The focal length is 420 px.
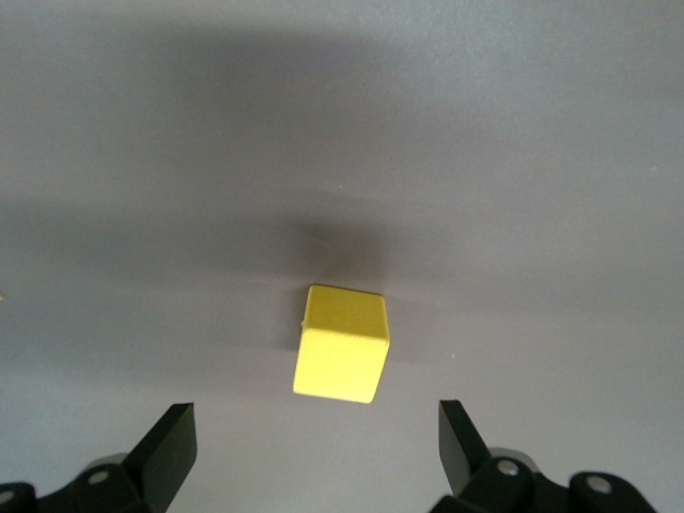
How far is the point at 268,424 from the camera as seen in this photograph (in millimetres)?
332

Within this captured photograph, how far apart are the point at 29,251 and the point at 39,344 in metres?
0.08

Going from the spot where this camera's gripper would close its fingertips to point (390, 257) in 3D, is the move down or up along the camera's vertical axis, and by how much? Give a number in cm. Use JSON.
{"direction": "up", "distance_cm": 6.0}

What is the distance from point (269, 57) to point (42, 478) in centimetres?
41.2

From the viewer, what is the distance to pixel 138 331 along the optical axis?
29.1 cm

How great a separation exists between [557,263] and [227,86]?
222 mm

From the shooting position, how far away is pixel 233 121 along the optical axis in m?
0.22

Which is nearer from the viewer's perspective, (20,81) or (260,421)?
(20,81)

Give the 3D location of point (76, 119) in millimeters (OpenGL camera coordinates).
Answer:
(-147, 76, -224)

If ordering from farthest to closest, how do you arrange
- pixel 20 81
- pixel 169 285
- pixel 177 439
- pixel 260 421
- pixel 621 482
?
1. pixel 260 421
2. pixel 169 285
3. pixel 20 81
4. pixel 177 439
5. pixel 621 482

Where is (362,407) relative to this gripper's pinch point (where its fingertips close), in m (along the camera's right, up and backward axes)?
(0.025, -0.057, -0.158)

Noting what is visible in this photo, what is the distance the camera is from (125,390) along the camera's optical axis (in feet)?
1.04

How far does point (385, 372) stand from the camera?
0.30 m

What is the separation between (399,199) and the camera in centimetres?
24.3

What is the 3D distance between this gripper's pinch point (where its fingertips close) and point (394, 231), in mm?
124

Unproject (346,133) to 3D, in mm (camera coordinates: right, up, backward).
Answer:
(1, 68, -226)

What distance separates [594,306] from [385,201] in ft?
0.53

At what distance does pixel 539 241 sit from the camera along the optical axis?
9.98 inches

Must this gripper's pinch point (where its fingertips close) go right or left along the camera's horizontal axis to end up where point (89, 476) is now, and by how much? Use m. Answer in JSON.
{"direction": "left", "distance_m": 0.053}

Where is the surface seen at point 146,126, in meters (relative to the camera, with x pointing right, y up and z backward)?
(-0.108, 0.072, -0.226)

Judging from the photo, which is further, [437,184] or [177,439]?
[437,184]

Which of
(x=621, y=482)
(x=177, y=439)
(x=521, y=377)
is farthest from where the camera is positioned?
(x=521, y=377)

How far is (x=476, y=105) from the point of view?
8.57 inches

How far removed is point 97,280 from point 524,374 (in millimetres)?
306

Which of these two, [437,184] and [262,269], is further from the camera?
[262,269]

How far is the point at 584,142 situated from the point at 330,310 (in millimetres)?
171

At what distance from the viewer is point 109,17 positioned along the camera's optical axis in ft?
0.66
